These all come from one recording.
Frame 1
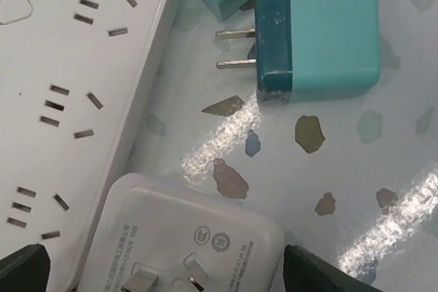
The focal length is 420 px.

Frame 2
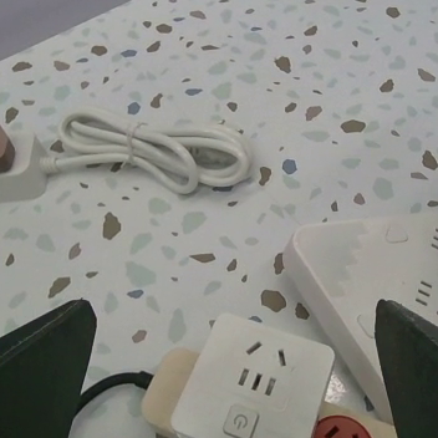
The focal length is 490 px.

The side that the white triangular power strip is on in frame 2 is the right.
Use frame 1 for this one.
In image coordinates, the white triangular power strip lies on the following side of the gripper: left.
